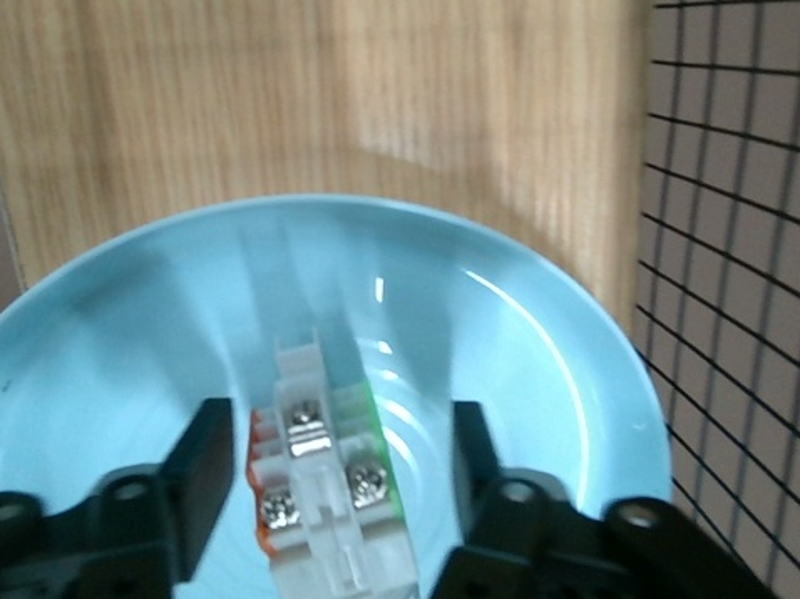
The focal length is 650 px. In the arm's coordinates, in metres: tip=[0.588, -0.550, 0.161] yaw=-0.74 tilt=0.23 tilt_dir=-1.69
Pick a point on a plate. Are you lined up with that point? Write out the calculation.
Plate: at (81, 387)
Where the gripper would land: (341, 456)
Gap right in the picture ≈ -0.060 m
Gap up in the picture ≈ 0.025 m
Picture right, in the arm's axes = (cos(yaw), sin(yaw)) = (cos(-0.74), sin(-0.74)) = (0.738, -0.674)
Picture up, in the arm's axes = (-sin(yaw), cos(yaw)) = (0.674, 0.738)
Move = gap right × picture right + gap up × picture up = -0.060 × (0.738, -0.674) + 0.025 × (0.674, 0.738) = (-0.027, 0.059) m
Target = tip + move = (0.588, -0.550) + (-0.027, 0.059) = (0.561, -0.491) m
Distance to move = √((-0.027)² + 0.059²) = 0.065 m
Lined up (within 0.02 m)? 0.065 ≥ 0.02, so no
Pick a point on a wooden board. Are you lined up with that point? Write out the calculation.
Wooden board: at (441, 54)
Where the gripper would land: (341, 456)
Gap right in the picture ≈ 0.027 m
Gap up in the picture ≈ 0.098 m
Picture right, in the arm's axes = (cos(yaw), sin(yaw)) = (cos(-0.74), sin(-0.74)) = (0.738, -0.674)
Picture up, in the arm's axes = (-sin(yaw), cos(yaw)) = (0.674, 0.738)
Move = gap right × picture right + gap up × picture up = 0.027 × (0.738, -0.674) + 0.098 × (0.674, 0.738) = (0.086, 0.054) m
Target = tip + move = (0.588, -0.550) + (0.086, 0.054) = (0.674, -0.496) m
Distance to move = √(0.086² + 0.054²) = 0.102 m
Lined up (within 0.02 m)? 0.102 ≥ 0.02, so no
